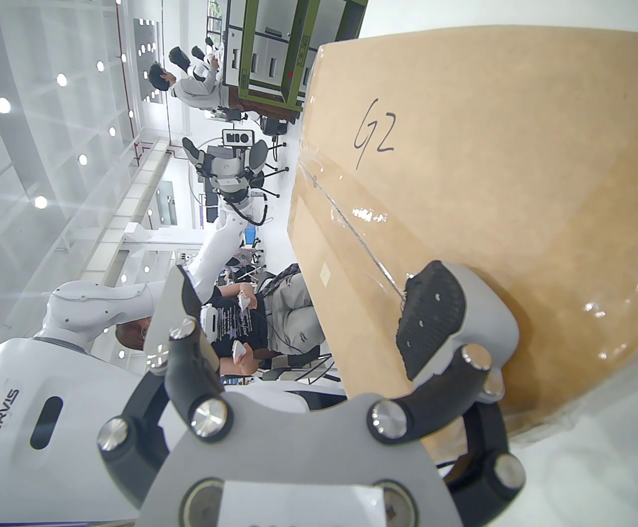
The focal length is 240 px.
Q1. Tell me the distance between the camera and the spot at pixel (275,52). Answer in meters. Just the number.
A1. 1.557

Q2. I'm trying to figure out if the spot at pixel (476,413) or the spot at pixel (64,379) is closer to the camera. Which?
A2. spot at pixel (476,413)

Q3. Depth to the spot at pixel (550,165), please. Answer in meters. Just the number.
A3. 0.064

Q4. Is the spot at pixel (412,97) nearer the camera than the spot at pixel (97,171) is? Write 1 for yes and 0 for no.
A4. 1

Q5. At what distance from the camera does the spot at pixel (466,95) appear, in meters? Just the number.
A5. 0.089

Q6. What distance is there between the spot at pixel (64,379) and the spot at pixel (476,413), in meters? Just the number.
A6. 0.529

